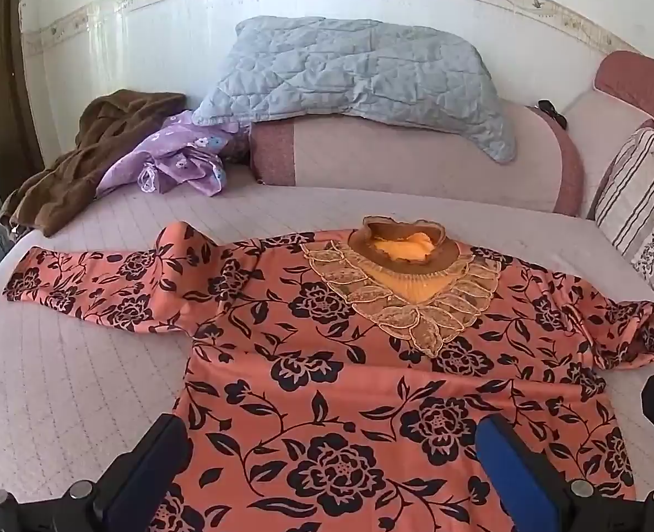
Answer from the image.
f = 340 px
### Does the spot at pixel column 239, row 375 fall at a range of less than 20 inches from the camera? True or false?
True

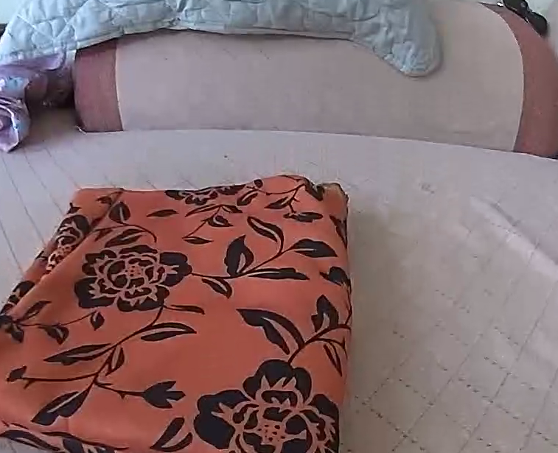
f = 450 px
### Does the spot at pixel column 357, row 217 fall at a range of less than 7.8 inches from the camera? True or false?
False

